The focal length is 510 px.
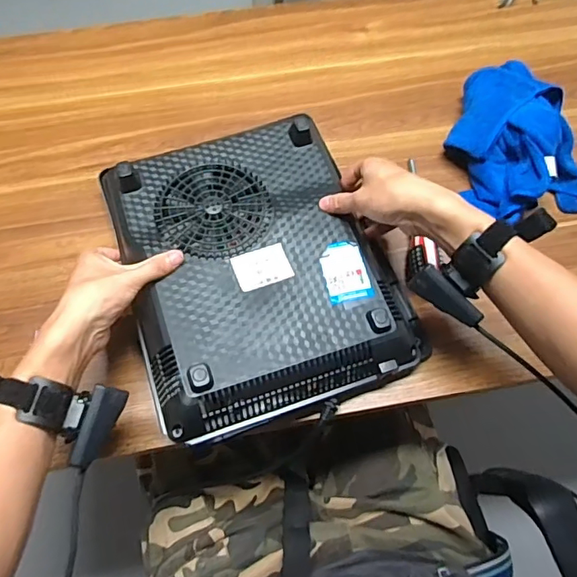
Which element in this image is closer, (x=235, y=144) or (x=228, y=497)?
(x=235, y=144)

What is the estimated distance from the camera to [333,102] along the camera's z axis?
680 millimetres

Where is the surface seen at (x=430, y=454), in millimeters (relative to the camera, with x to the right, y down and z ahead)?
(189, 222, 676)

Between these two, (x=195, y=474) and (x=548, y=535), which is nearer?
(x=548, y=535)

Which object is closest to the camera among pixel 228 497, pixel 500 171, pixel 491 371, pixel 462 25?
pixel 491 371

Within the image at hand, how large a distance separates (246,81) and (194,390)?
0.45 meters

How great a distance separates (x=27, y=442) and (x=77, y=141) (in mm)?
412

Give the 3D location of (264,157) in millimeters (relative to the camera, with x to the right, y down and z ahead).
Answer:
(-28, -153, 589)

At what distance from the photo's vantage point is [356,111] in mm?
677

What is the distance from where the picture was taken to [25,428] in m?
0.39

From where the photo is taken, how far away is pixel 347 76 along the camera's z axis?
699mm

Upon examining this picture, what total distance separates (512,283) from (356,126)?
0.34 meters

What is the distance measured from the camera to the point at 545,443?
0.88m

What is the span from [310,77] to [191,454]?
0.54 meters

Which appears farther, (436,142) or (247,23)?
(247,23)

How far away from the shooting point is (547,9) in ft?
2.50

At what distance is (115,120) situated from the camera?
66.6cm

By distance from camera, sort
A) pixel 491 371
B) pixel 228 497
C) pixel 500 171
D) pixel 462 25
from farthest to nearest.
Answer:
pixel 462 25 → pixel 228 497 → pixel 500 171 → pixel 491 371

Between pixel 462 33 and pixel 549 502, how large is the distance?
646 mm

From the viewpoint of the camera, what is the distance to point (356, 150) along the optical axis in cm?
65.5

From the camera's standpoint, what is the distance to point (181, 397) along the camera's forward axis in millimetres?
452

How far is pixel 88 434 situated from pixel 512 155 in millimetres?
543

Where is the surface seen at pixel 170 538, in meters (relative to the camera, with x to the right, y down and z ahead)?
(-0.152, 0.323, 0.653)
